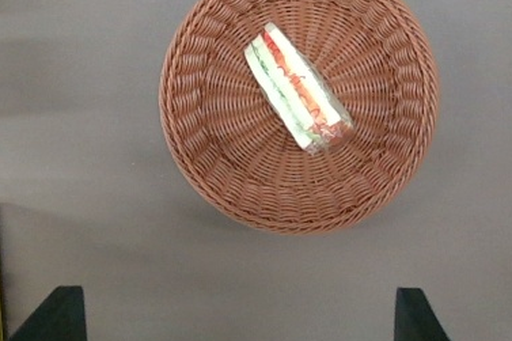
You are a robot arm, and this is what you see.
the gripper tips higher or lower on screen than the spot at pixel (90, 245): lower
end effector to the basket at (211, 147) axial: 0.44 meters
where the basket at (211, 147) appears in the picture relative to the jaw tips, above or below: above
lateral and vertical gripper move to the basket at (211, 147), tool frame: 0.07 meters to the left and 0.04 meters down
